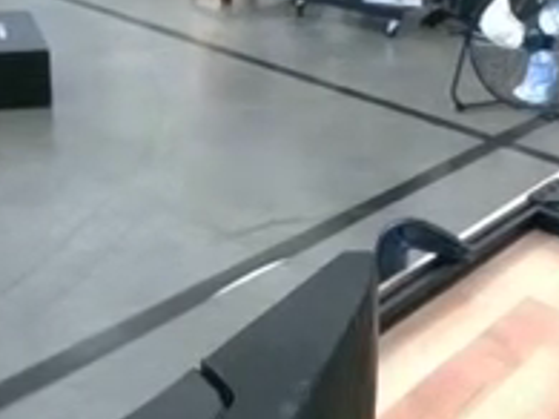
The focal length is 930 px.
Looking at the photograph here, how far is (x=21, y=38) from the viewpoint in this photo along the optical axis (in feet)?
12.404

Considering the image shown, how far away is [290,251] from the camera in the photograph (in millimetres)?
2776

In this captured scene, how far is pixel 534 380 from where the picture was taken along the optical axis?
2.083 ft

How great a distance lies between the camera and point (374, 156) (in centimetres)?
340.0

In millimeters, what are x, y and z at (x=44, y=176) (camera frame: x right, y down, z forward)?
(-758, -116, 3209)

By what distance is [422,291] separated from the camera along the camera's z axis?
0.736 meters

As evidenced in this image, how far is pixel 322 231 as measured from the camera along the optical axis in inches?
113.53

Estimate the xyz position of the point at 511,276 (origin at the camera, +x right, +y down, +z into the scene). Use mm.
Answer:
(194, 56, 761)

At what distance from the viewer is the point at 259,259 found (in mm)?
2744

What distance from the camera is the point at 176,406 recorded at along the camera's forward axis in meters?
0.071

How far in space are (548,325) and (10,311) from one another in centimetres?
201.0

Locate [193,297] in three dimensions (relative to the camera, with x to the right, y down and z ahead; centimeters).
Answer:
(-21.7, 22.8, 257.0)

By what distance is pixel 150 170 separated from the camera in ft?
10.656

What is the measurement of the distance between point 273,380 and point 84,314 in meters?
2.468
